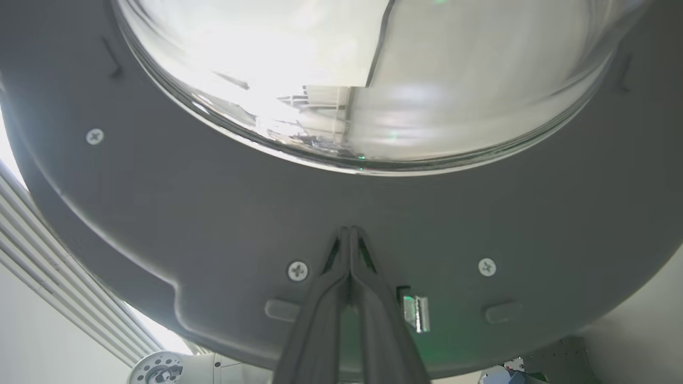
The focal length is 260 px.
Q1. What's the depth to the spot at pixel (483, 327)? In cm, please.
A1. 10.4cm.

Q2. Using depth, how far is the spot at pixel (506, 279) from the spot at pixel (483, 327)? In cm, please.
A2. Close to 2.2cm.

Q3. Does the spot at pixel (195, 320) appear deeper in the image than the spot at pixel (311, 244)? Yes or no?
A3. no

